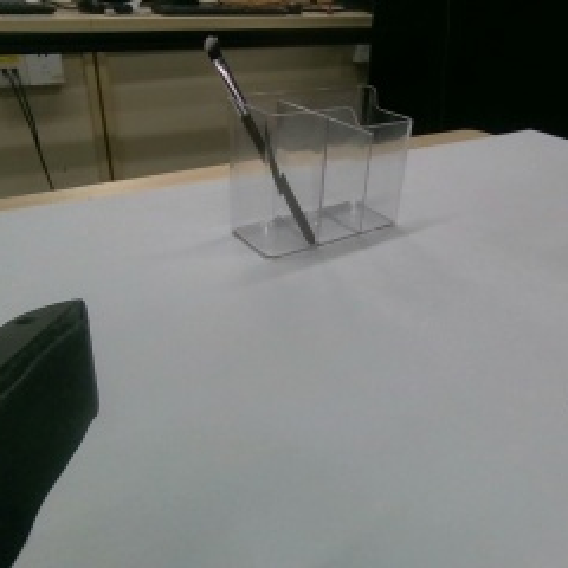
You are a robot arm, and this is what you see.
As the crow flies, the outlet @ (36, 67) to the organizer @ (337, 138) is 47.7 in.
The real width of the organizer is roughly 5.2 in.
